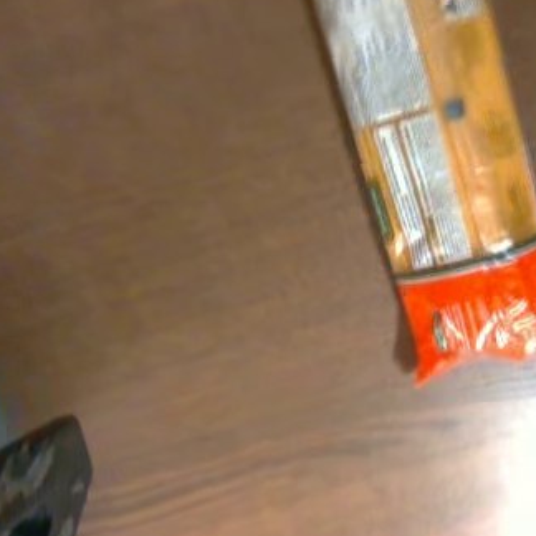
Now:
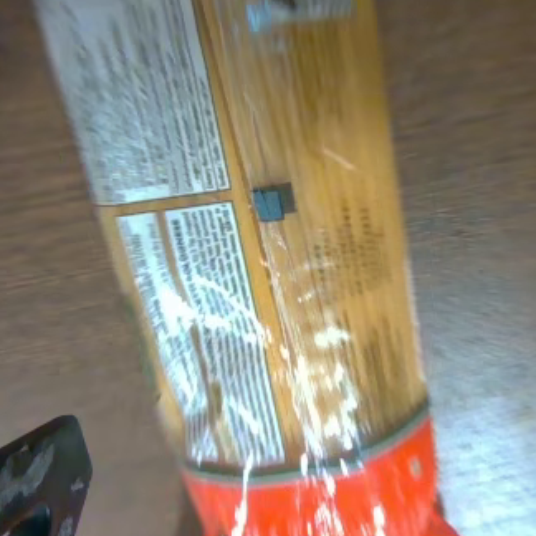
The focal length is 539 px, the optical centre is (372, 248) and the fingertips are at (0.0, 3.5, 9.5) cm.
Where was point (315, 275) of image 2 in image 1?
[479, 149]
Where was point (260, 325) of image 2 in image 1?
[453, 178]
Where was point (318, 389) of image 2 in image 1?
[487, 211]
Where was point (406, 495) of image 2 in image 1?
out of view
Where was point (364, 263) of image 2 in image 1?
[503, 143]
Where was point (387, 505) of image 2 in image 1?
[531, 288]
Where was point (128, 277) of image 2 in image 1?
[376, 165]
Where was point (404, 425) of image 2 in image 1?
[534, 239]
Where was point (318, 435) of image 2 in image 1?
[490, 239]
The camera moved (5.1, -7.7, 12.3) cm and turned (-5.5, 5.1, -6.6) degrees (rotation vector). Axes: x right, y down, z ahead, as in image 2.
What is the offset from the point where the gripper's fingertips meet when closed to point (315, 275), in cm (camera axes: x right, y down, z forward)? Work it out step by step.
Match in image 1: (479, 149)
Lens distortion: small
Corrected for the turn = (479, 149) rotated by (5.5, -5.1, 6.6) degrees = (445, 107)
Shift in y = 107 - 275 = -168 px
Pixels from centre = 107 - 248 = -141 px
Depth = (focal length × move down - pixels from centre × move ahead) / shift = (539 × (-7.7) - (-141) × 12.3) / (-168) = (-4150.3 - (-1734.3)) / (-168) = -2416 / (-168) = 14.4 cm
Right of the camera = (x - centre x) × depth / focal length = (315 - 372) × 14.4 / 539 = -1.5 cm
Down from the camera = (y - centre y) × depth / focal length = (275 - 248) × 14.4 / 539 = 0.7 cm
From the fingertips = (right, down, depth) - fingertips = (-1.5, 0.7, 14.4) - (0.0, 3.5, 9.5) = (-1.5, -2.8, 4.9) cm
Would the fingertips close on that exact spot? no
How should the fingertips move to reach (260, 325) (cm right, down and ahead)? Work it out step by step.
Match in image 1: (453, 178)
Lens distortion: small
Corrected for the turn = (453, 178) rotated by (5.5, -5.1, 6.6) degrees = (416, 133)
Shift in y = 133 - 325 = -192 px
Pixels from centre = 133 - 248 = -115 px
Depth = (focal length × move down - pixels from centre × move ahead) / shift = (539 × (-7.7) - (-115) × 12.3) / (-192) = (-4150.3 - (-1414.5)) / (-192) = -2735.8 / (-192) = 14.2 cm
Right of the camera = (x - centre x) × depth / focal length = (260 - 372) × 14.2 / 539 = -3.0 cm
Down from the camera = (y - centre y) × depth / focal length = (325 - 248) × 14.2 / 539 = 2.0 cm
From the fingertips = (right, down, depth) - fingertips = (-3.0, 2.0, 14.2) - (0.0, 3.5, 9.5) = (-3.0, -1.5, 4.7) cm
Would the fingertips close on that exact spot? no
